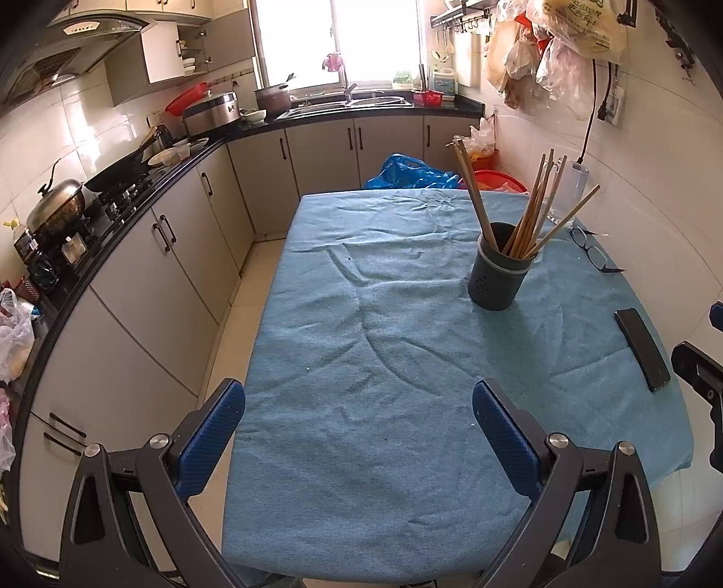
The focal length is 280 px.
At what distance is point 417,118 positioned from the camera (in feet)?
3.937

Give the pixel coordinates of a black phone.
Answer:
(642, 348)

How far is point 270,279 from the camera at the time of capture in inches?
60.11

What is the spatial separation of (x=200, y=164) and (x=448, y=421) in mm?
1360

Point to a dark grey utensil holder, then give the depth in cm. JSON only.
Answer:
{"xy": [497, 272], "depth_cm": 31.4}

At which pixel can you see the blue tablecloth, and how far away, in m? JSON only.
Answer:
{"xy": [384, 362], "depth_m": 0.324}

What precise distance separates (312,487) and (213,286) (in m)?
1.207

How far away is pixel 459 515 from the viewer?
0.636 feet

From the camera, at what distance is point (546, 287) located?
1.262ft

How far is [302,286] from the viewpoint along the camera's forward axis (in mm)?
419

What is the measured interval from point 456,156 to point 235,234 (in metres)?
1.454

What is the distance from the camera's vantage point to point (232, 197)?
138.4cm

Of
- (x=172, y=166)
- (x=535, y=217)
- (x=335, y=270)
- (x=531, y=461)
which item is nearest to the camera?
(x=531, y=461)

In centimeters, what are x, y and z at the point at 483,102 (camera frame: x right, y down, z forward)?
(65.9, -105.6, 108.9)

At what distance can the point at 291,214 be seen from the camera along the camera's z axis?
163.4 cm

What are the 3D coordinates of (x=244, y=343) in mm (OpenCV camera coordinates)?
(-547, 200, 1239)

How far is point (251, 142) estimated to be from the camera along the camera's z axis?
1.264 m

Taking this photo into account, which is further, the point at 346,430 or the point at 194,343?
the point at 194,343

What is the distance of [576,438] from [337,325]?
1.130 ft

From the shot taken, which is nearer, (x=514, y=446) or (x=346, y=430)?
(x=514, y=446)
